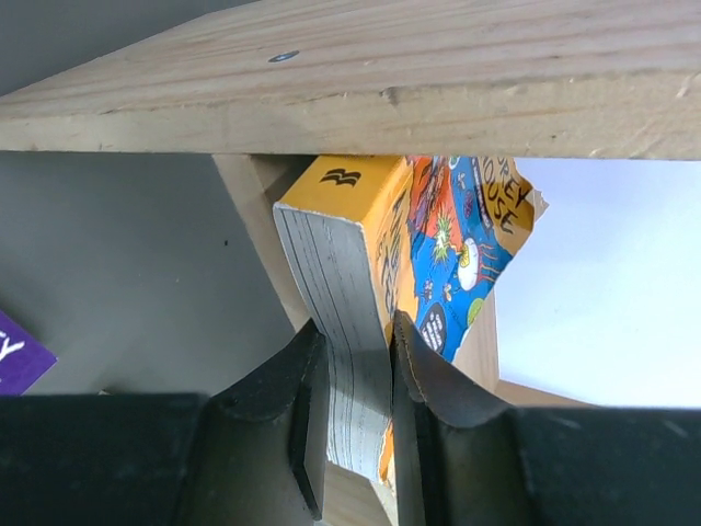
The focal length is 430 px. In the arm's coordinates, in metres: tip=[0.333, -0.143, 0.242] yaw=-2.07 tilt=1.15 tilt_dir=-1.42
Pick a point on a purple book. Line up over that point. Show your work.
Purple book: at (25, 358)
Where the gripper would land: (41, 245)
Error right in the image ≈ -0.030 m
Error up in the image ≈ -0.057 m
Image right, in the arm's axes = (cos(yaw), sin(yaw)) = (cos(-2.07), sin(-2.07)) = (-0.479, -0.878)
Image up, in the arm's axes = (-sin(yaw), cos(yaw)) = (0.878, -0.479)
Move = error right · image right + error up · image up = -0.030 · (-0.479, -0.878) + (-0.057) · (0.878, -0.479) = (-0.036, 0.054) m
Target = tip + move = (0.333, -0.143) + (-0.036, 0.054) = (0.297, -0.089) m
Length of the move = √((-0.036)² + 0.054²) = 0.065 m
Lined up to begin with (within 0.02 m)? 0.065 ≥ 0.02, so no
